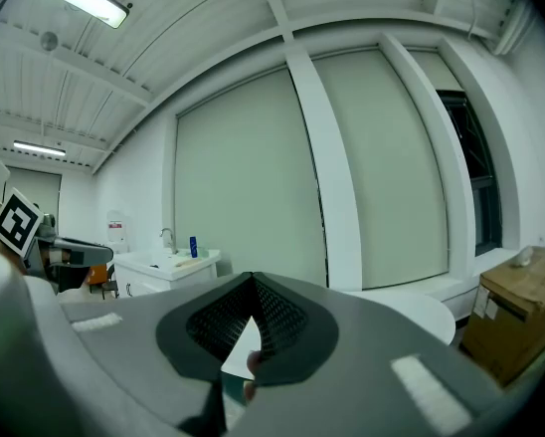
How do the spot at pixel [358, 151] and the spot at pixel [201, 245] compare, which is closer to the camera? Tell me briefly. The spot at pixel [358, 151], I think.
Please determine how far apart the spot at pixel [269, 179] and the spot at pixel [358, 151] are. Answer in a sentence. I'd say 72.0 cm.
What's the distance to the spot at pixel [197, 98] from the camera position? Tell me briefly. Estimated at 132.6 cm.
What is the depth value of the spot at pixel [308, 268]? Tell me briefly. 112.5 cm.
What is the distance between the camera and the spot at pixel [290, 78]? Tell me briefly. About 108.8 cm from the camera.
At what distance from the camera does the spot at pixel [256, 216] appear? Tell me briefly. About 123.9 cm.
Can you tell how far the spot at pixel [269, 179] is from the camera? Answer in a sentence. It's about 119.6 cm away.
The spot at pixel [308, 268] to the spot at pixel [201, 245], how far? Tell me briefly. About 103.2 cm, straight-line.
